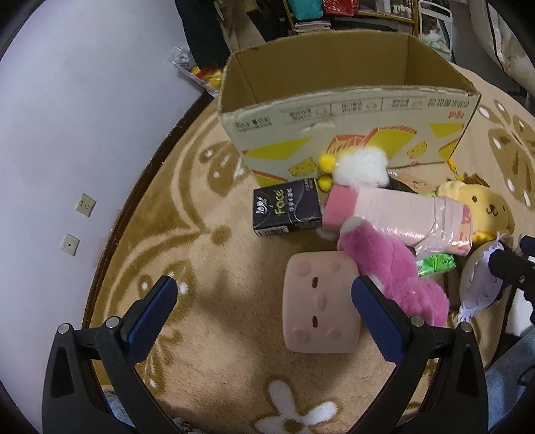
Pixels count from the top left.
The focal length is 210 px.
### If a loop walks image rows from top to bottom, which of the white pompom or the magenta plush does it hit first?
the white pompom

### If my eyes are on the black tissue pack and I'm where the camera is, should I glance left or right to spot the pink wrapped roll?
right

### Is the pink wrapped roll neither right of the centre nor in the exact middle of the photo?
no

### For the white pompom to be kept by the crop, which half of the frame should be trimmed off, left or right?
left

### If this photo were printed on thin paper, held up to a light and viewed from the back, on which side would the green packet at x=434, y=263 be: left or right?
left

